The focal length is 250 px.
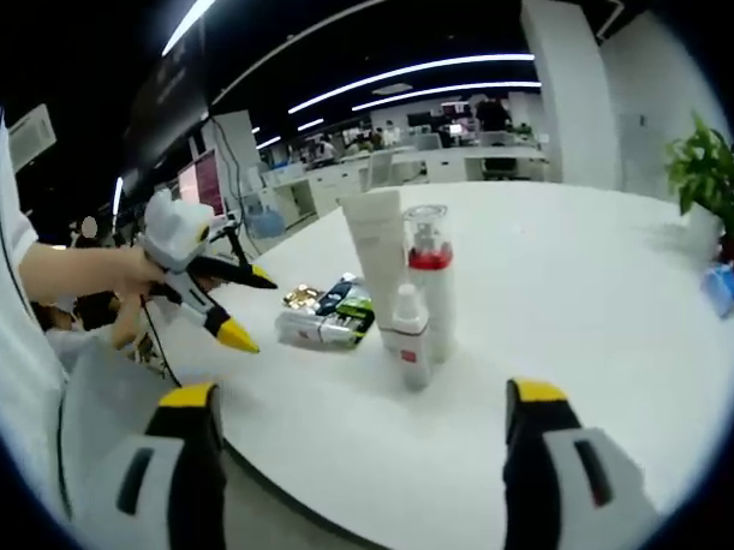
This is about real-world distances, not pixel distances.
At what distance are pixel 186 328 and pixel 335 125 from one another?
5806mm

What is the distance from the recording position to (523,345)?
24.6 centimetres

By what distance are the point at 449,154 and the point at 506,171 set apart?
1.15 metres

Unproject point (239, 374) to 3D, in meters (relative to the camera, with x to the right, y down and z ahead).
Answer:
(-0.181, 0.142, 0.307)

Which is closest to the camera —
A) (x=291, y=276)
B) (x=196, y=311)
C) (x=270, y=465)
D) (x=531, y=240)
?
(x=270, y=465)

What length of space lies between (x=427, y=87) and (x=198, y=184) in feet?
19.30

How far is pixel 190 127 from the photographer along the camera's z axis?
1.454 ft

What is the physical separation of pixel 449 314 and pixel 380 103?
6.13m

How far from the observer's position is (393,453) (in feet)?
0.60

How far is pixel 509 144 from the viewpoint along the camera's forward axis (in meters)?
2.75

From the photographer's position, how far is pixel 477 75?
390.7 cm

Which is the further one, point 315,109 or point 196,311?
point 315,109

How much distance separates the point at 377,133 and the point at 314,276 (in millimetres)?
5202

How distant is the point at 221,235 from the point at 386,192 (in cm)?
61.4

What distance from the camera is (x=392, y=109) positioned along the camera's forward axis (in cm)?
491.2

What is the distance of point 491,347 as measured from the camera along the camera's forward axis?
26.0 cm

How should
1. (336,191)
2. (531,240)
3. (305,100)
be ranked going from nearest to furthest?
(531,240), (336,191), (305,100)

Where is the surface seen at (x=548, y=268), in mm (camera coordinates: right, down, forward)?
(313, -11, 353)

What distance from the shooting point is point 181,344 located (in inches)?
15.63

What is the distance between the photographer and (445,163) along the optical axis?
2.13 meters

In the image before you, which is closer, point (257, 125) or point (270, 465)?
point (270, 465)

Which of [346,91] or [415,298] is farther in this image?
[346,91]

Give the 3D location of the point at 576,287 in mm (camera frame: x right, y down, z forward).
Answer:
(326, 20, 292)
